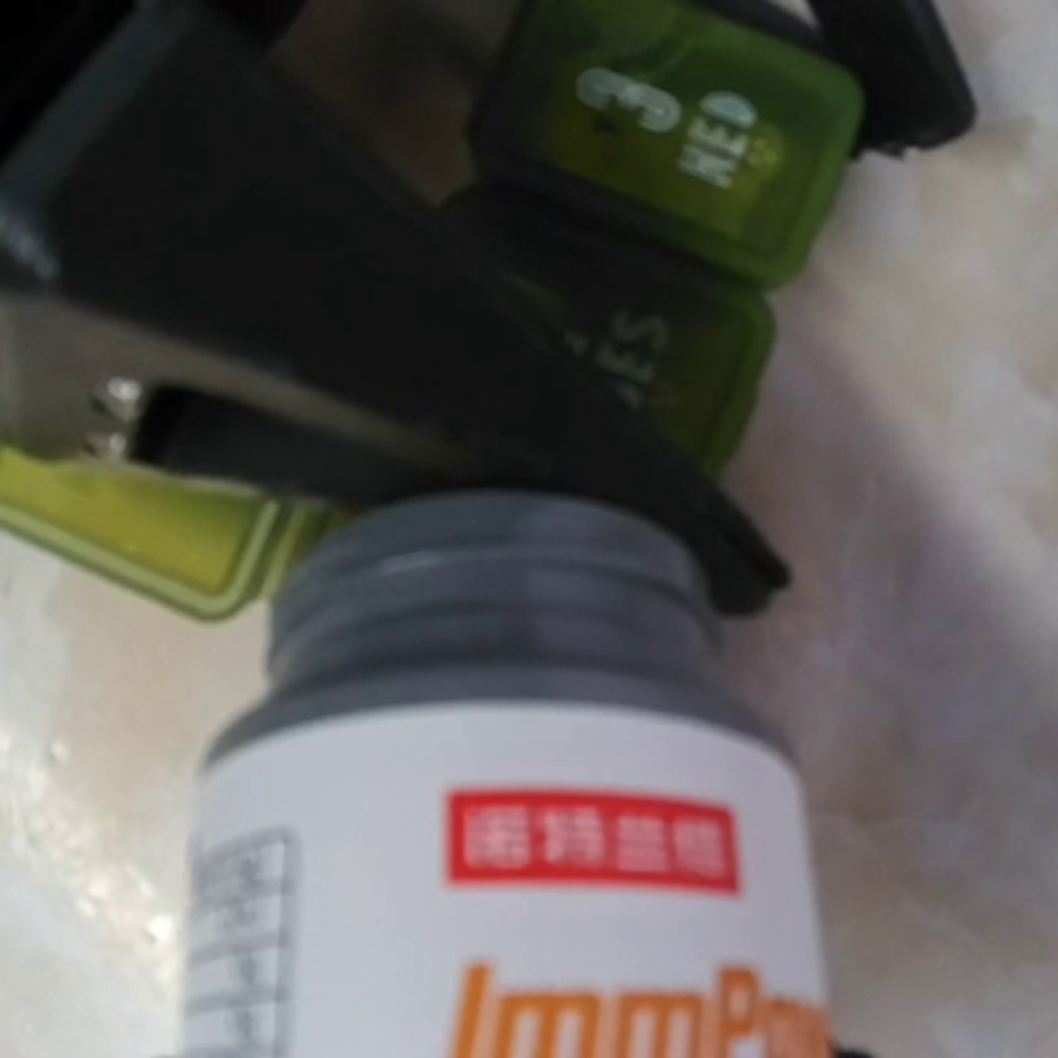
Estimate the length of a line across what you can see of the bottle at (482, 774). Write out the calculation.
True span ≈ 4.4 cm
Endpoints: (203, 774), (794, 774)
Span in the image = 794 - 203 = 591 px
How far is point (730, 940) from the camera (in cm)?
6.8
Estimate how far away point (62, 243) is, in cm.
6.3
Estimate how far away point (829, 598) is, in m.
0.142
